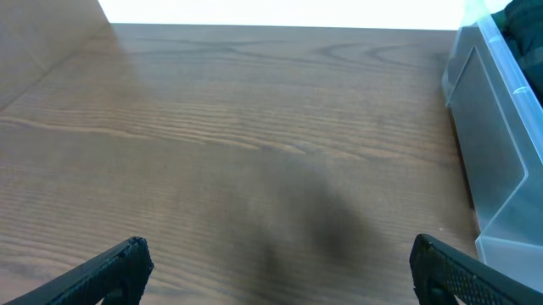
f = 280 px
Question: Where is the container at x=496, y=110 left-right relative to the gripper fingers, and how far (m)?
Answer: right by 0.208 m

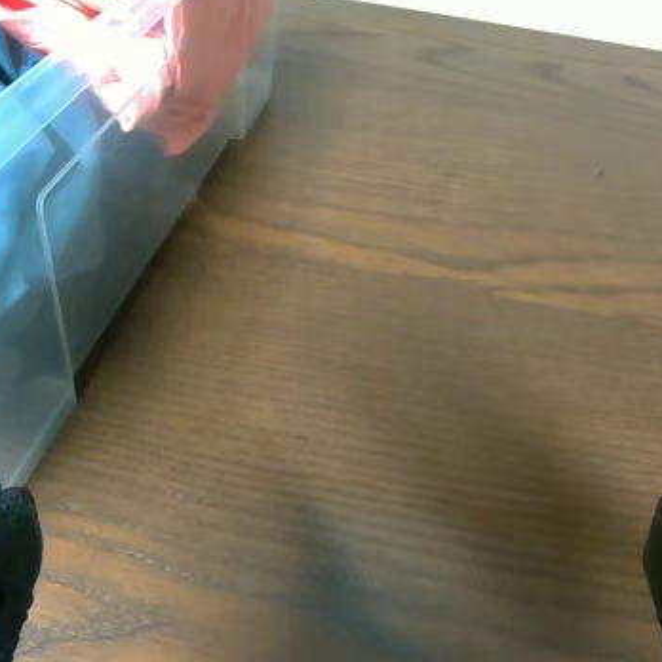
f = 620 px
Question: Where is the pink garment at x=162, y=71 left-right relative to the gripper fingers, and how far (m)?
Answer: left by 0.075 m

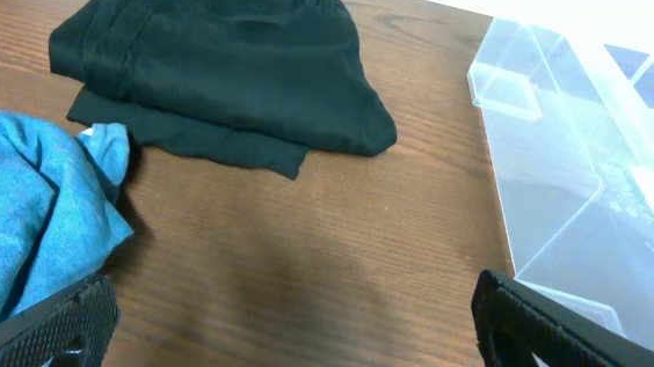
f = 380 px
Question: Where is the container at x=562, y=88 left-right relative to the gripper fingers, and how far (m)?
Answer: right by 0.177 m

